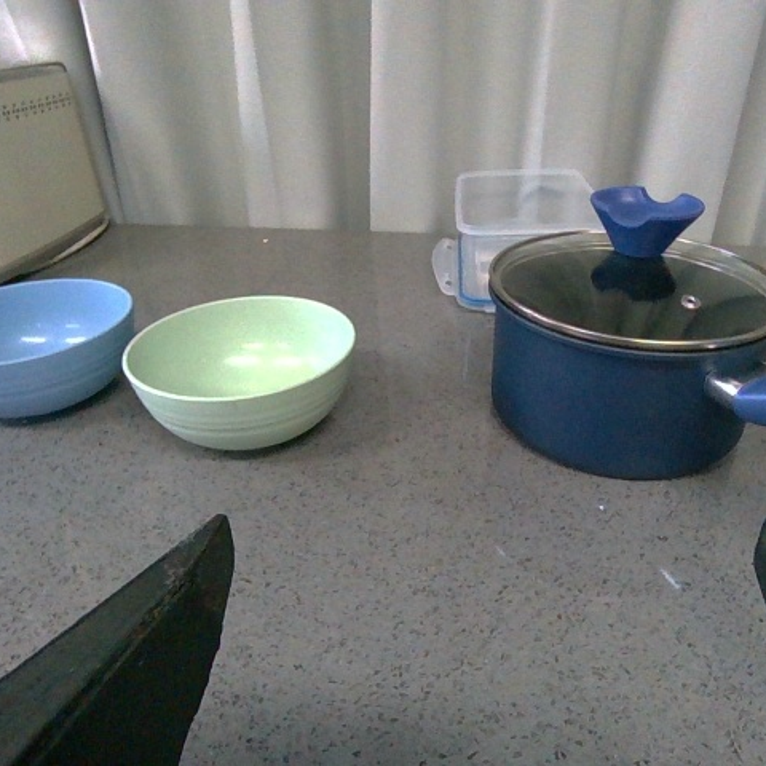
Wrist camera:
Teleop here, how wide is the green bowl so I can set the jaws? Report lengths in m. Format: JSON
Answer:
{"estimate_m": 0.124}
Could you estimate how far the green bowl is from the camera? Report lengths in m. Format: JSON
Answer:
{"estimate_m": 0.430}
